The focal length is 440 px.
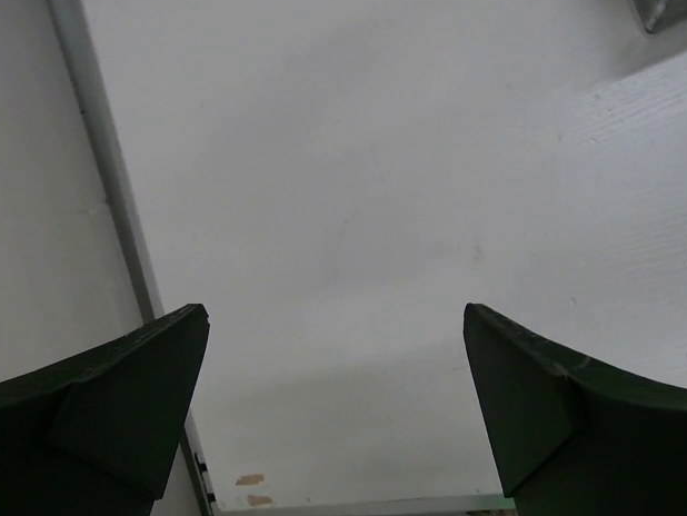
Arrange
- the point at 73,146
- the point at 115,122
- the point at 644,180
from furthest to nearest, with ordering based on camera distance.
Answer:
the point at 73,146
the point at 115,122
the point at 644,180

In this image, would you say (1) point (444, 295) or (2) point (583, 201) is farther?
(1) point (444, 295)

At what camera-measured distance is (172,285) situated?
391 millimetres

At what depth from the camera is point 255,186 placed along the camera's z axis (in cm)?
35.0

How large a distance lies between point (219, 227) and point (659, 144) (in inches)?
12.26

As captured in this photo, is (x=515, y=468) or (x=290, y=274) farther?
(x=290, y=274)

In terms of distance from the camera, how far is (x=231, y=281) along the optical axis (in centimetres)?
36.5

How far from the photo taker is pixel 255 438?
0.364 m

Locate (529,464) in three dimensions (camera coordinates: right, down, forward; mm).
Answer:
(42, 46, 96)

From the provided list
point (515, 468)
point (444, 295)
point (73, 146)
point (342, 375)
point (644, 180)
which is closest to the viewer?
point (515, 468)

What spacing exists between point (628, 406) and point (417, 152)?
0.253 meters

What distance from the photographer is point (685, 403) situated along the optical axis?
0.201 ft

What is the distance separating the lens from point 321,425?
0.338 meters

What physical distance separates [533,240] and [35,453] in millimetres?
265

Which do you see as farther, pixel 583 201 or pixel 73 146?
pixel 73 146

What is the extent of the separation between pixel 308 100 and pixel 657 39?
0.219 meters

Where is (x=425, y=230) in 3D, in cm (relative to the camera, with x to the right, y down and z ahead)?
(5.6, -1.9, 29.7)

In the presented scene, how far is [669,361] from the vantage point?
24.4 cm

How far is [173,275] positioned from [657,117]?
373 millimetres

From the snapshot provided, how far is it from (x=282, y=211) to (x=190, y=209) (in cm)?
9.3

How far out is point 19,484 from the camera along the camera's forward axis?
68 millimetres

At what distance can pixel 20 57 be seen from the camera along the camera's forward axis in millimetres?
445

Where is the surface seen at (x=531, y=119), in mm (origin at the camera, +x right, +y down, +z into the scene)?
(116, -85, 267)
